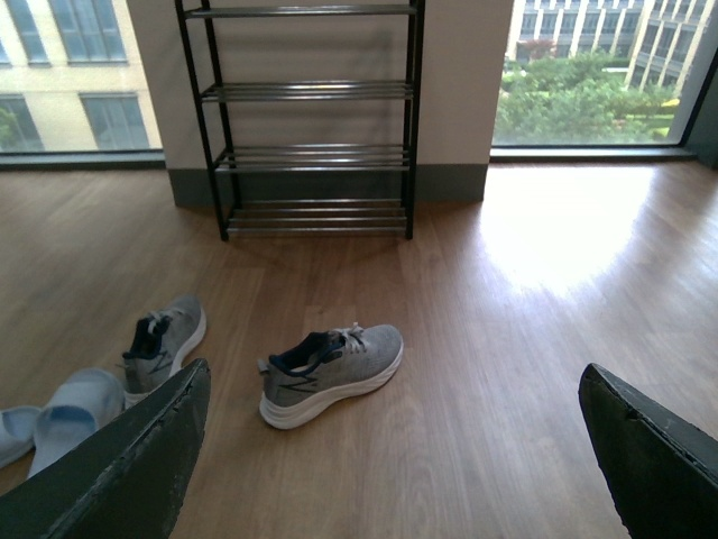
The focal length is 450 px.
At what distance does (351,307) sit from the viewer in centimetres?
93.2

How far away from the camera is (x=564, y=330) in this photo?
0.86 metres

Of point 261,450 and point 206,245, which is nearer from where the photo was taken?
point 261,450

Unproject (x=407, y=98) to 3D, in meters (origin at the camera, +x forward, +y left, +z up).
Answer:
(1.067, -0.116, 0.423)

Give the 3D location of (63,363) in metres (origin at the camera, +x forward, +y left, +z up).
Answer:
(0.797, 0.533, -0.159)

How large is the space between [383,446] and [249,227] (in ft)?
2.54

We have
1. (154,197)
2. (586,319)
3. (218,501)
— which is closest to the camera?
(218,501)

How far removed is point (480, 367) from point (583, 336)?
0.749 feet

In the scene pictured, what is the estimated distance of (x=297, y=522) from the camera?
562 mm

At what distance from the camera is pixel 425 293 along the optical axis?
3.179 ft

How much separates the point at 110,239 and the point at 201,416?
1.27m

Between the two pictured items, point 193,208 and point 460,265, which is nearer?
point 460,265

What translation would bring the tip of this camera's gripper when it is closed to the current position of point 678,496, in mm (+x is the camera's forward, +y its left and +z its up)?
(-28, -44, -14)

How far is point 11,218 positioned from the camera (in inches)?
51.11

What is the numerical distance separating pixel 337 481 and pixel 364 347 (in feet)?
0.65

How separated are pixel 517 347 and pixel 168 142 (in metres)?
1.04

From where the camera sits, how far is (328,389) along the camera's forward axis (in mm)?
675

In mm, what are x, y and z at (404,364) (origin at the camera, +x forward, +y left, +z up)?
(788, -79, -158)

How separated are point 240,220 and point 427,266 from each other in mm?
552

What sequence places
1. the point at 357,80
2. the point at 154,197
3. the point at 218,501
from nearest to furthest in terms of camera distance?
the point at 218,501 < the point at 357,80 < the point at 154,197

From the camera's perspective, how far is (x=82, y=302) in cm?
94.4

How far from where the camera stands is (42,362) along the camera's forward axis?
2.615 ft

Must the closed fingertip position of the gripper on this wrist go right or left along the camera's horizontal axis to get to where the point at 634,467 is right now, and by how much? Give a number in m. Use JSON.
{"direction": "right", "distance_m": 0.043}

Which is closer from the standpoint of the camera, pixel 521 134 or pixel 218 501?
pixel 218 501

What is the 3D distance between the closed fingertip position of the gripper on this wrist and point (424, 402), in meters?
0.65

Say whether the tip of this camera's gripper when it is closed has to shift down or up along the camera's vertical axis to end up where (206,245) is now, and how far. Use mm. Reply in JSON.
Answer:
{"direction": "up", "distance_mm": 99}

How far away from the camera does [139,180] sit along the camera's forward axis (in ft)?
5.10
